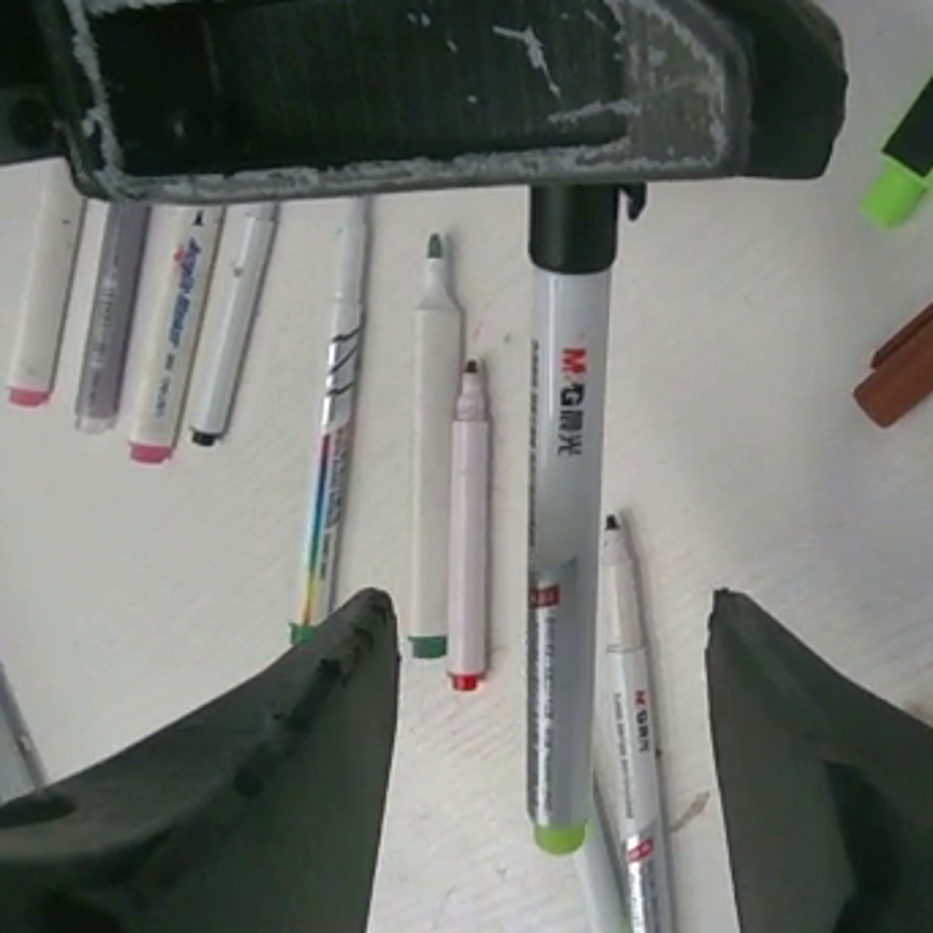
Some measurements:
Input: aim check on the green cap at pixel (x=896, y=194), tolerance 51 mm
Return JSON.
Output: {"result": false}
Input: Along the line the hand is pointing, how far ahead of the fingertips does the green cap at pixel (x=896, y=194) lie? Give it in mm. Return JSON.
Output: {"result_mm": 101}
